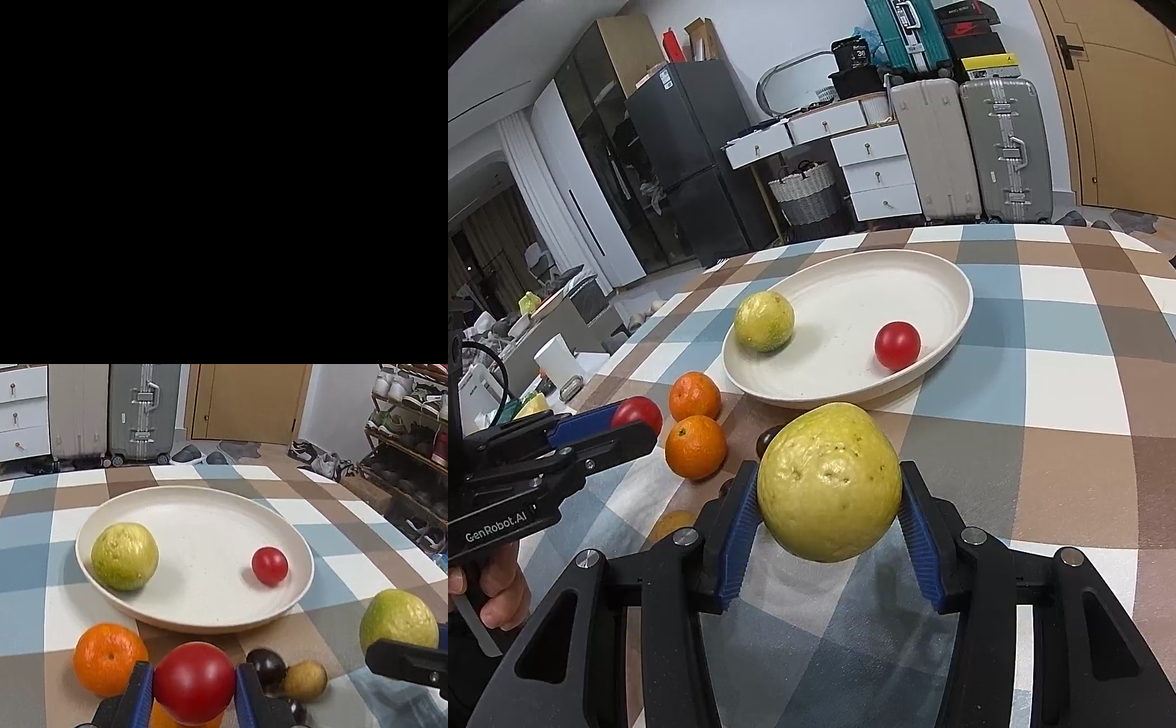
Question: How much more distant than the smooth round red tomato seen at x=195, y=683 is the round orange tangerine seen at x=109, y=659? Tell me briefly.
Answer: Around 7.4 cm deeper.

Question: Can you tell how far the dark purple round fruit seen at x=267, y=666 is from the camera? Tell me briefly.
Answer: Looks like 19.6 cm.

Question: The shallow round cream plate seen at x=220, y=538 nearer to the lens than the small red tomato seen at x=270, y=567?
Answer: No

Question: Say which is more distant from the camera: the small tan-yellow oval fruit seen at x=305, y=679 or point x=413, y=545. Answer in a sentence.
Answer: I think point x=413, y=545.

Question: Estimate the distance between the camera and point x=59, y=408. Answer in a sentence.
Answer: It's roughly 168.2 cm from the lens.

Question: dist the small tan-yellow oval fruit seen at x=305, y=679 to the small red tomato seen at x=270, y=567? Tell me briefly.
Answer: Approximately 11.9 cm.

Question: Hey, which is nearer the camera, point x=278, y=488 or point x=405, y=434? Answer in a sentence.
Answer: The nearer one is point x=278, y=488.

